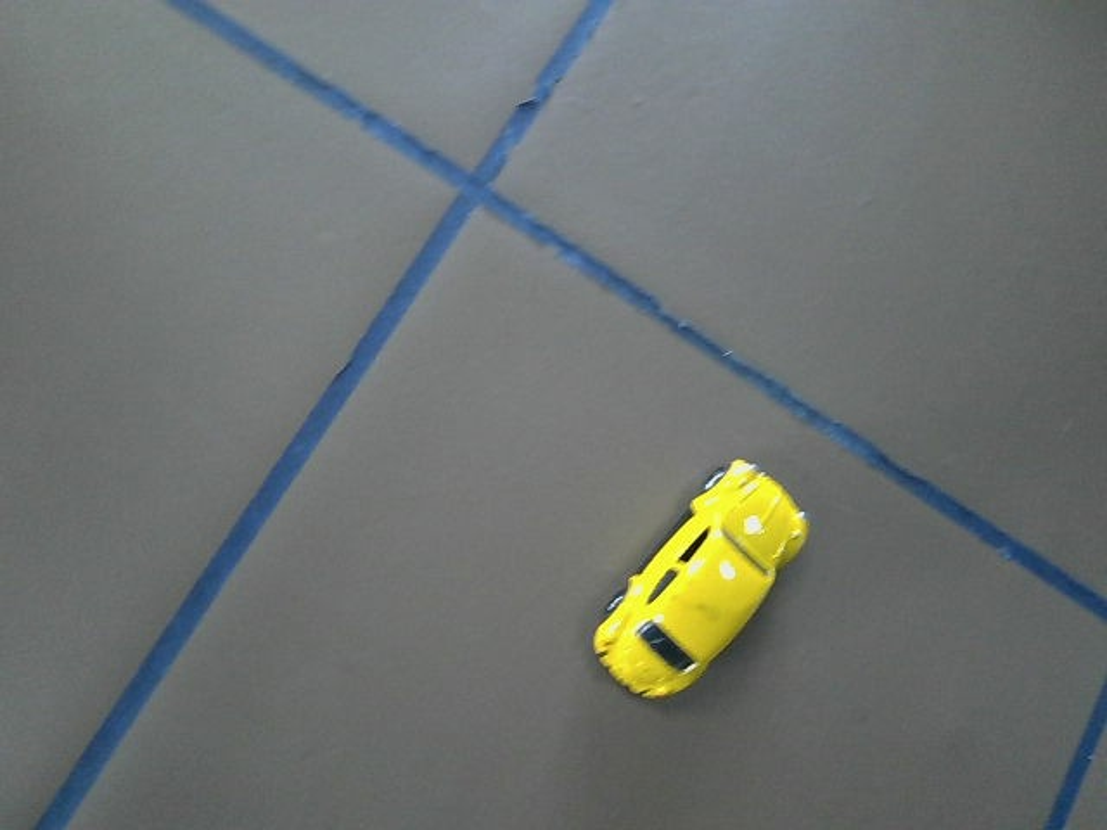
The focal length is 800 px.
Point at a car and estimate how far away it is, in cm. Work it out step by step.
Position in the image: (678, 612)
Edges: (621, 684), (779, 485)
Span in pixels = sqrt((779 - 621)^2 + (684 - 485)^2) = 254 px
Physical span: about 10.7 cm
Distance = focal length * physical span / span in pixels = 800 * 10.7 / 254 = 33.7 cm
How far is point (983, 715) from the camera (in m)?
0.379
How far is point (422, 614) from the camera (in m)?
0.339
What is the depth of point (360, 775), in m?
0.327
